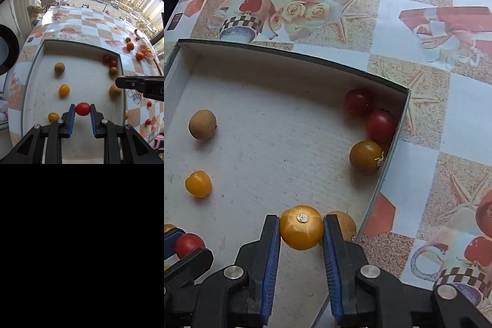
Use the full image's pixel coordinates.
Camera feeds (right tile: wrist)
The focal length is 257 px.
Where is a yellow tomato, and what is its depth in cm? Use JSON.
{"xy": [301, 227], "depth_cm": 11.5}
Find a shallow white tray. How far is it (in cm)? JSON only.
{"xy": [265, 51], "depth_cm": 18.1}
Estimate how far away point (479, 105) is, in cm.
15.6
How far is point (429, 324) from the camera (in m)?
0.06
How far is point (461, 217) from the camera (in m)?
0.15
